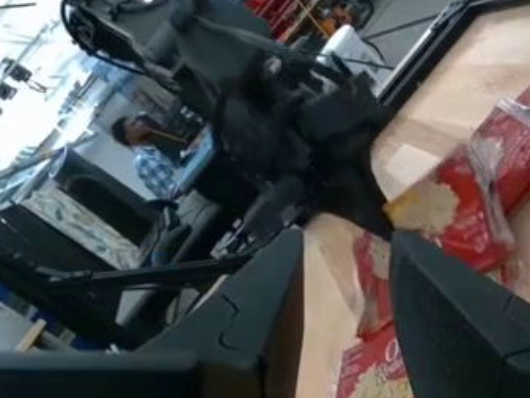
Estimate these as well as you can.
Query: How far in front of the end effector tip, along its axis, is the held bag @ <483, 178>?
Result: Roughly 0.282 meters
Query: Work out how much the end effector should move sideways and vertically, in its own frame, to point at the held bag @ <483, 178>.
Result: Right 0.140 meters, then down 0.099 meters
